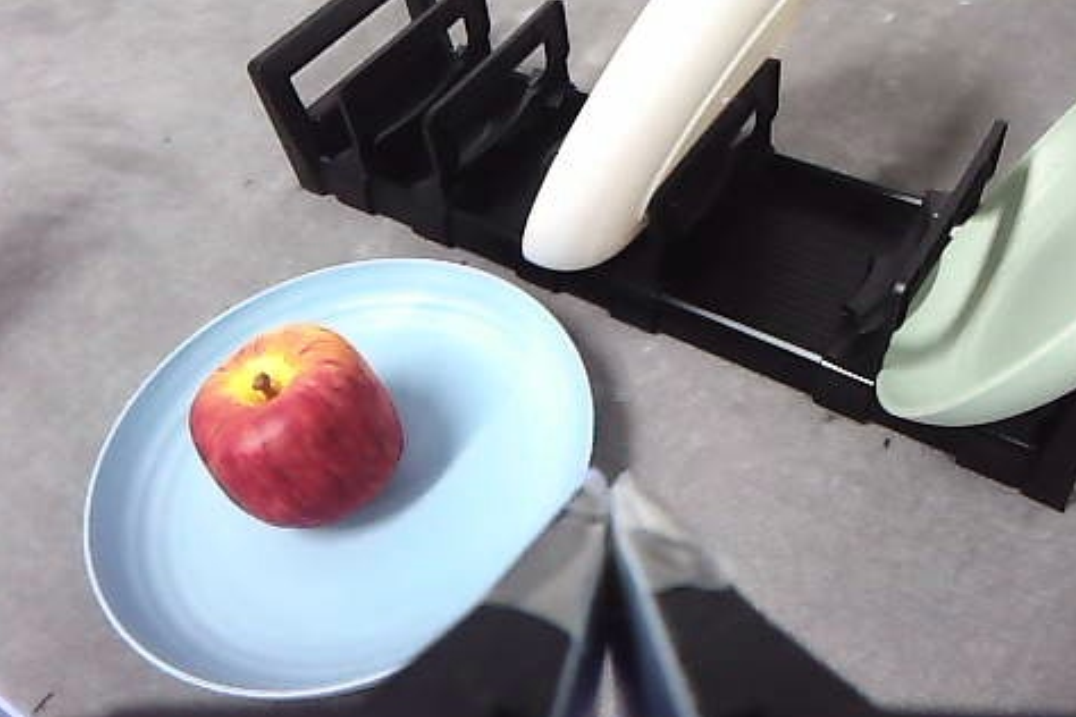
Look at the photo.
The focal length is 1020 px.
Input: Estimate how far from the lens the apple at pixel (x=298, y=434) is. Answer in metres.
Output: I'd say 0.352 metres.
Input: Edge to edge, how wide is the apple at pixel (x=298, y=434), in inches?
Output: That'd be about 2.9 inches.
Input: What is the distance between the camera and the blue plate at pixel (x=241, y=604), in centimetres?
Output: About 38.1 centimetres.
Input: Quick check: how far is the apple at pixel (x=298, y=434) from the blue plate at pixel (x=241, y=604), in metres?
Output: Around 0.079 metres, point to point.
